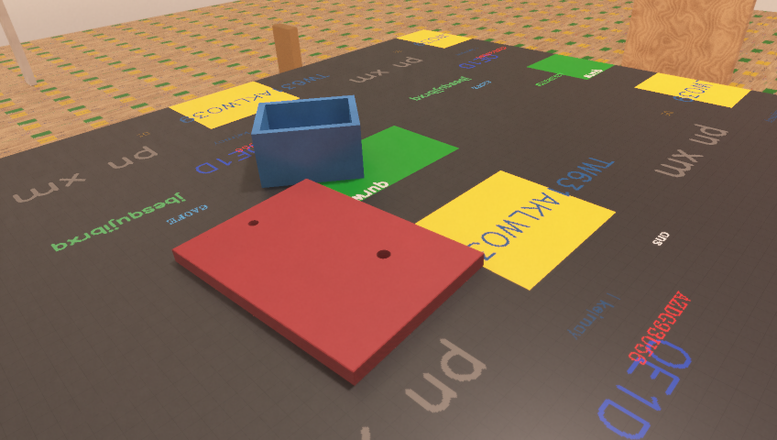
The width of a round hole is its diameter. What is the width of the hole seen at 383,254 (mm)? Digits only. 9
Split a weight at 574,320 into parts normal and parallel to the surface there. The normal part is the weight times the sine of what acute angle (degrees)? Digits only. 90
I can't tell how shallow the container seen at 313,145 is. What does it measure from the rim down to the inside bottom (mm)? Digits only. 42
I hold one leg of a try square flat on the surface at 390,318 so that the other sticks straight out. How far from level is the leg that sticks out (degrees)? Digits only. 90
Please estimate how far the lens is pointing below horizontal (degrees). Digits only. 33
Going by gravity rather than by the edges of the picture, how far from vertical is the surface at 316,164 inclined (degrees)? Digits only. 0
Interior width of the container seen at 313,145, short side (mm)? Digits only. 58
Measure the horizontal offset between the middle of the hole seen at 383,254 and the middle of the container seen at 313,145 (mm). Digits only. 165
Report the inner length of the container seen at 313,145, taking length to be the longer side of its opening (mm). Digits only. 74
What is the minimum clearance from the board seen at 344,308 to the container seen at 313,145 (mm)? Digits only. 10
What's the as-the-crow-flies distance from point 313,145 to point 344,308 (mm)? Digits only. 172
